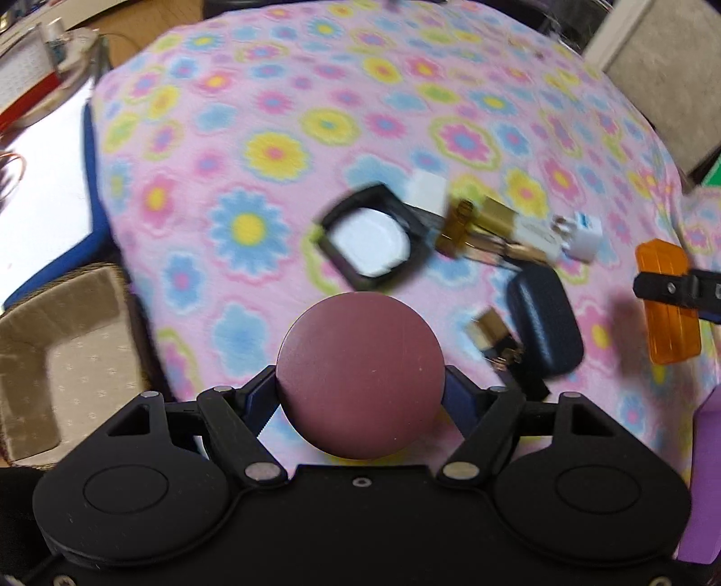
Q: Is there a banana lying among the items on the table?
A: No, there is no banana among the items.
Q: In terms of depth, which comes first from the camera: the dark blue oval case at <543, 325> or point <466, 391>? Tell me briefly.
A: That would be point <466, 391>.
Q: From this vantage point, how far off is the white round insert at <372, 237>? Report lengths in cm. Round it. Tell me briefly.
A: 24 cm, roughly.
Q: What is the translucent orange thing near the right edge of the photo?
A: A rounded, rectangular plastic object
Q: How far off is the white round insert at <372, 237> from the round maroon disc at <358, 374>? Report lengths in cm. Round it. Tell me briefly.
A: Just about 14 cm.
Q: Answer this for the image: the flowered blanket at <271, 113> closer to the camera than the white plug at <581, 235>? (Y/N)
A: N
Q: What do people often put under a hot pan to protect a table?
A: A trivet
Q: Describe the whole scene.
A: A black gripper holds a round, dusky pink object above a surface covered in bright flower-print cloth. A cluster of small items lies on the cloth, with an orange plastic object off to the right. A fabric-lined basket and part of a white surface can be seen on the left.
